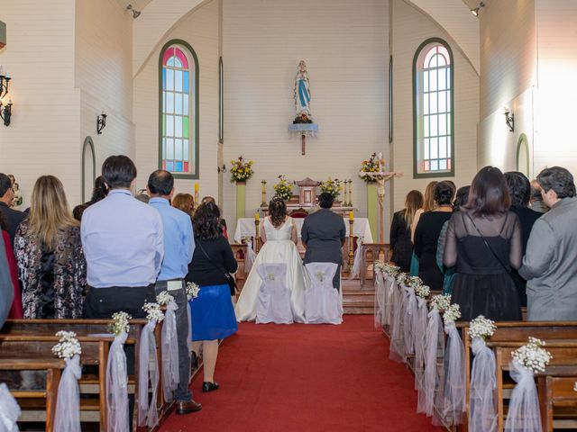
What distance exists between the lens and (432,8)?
48.1 feet

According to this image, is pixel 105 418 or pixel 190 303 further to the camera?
pixel 190 303

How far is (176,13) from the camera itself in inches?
588

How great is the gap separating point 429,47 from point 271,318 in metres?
9.56

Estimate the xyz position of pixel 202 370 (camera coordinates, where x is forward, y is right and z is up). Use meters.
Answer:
(6.82, -0.87, -1.56)

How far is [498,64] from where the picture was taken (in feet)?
43.6

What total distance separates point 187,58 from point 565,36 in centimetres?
915

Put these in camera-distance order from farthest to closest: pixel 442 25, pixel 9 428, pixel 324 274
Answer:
1. pixel 442 25
2. pixel 324 274
3. pixel 9 428

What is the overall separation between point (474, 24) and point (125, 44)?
24.7ft

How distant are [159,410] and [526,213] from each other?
3038mm

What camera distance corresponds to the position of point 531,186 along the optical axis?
572 centimetres

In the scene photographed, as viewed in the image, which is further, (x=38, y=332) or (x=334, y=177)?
(x=334, y=177)

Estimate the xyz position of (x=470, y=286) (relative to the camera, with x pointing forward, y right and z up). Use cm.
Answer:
(452, 121, -47)

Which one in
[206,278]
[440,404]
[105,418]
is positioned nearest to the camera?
[105,418]

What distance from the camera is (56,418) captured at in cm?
332

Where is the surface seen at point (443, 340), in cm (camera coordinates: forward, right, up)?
(482, 110, -89)

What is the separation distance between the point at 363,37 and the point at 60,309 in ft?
47.2

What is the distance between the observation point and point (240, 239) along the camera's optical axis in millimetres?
13914

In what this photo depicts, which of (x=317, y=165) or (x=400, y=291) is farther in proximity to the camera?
(x=317, y=165)

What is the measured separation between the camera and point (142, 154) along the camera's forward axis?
51.5ft

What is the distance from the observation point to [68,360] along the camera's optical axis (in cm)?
343

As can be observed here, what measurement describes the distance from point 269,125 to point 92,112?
6286mm

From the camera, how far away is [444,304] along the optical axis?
15.0 ft
